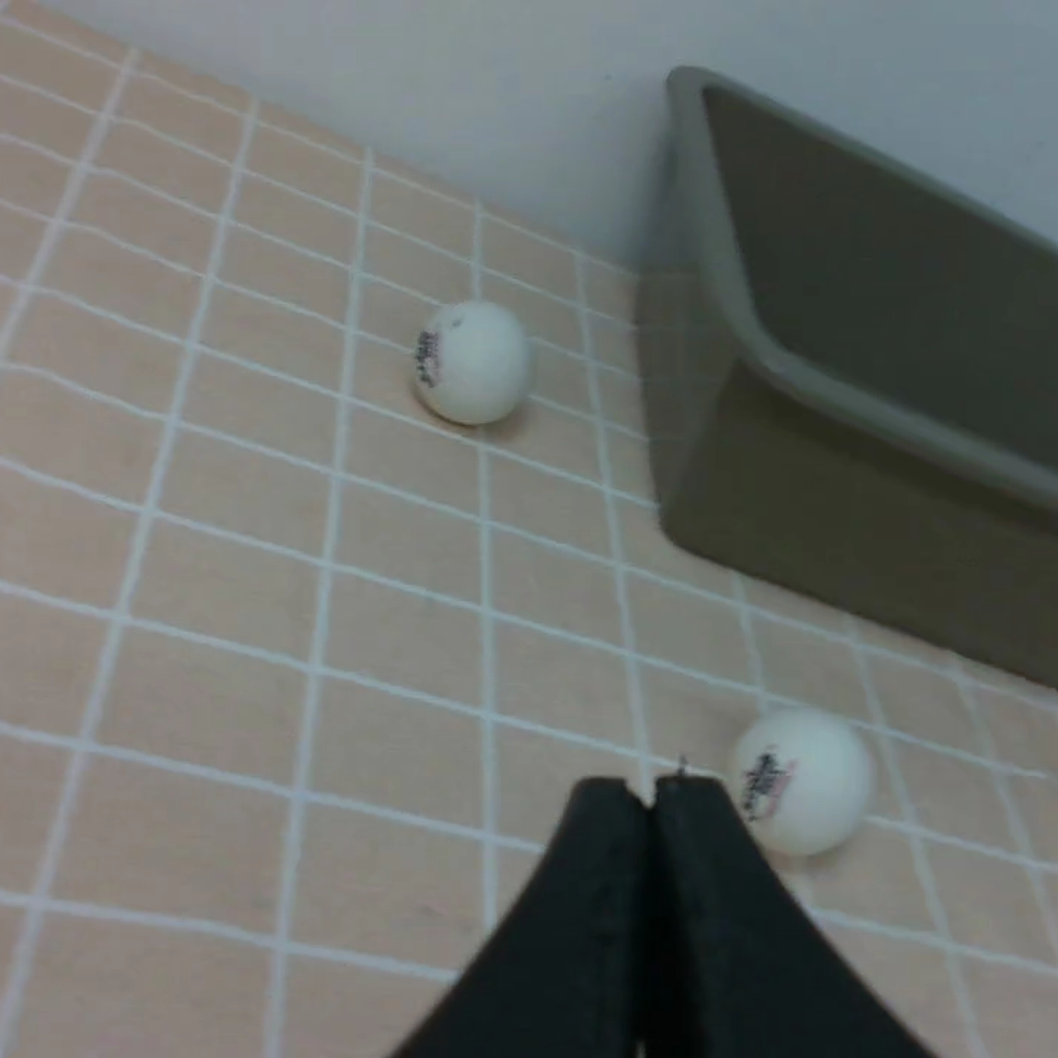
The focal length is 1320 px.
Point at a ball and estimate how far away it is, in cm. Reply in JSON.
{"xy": [800, 781], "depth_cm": 34.4}
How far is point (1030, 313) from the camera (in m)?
0.606
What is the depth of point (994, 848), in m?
0.421
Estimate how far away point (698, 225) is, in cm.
42.5
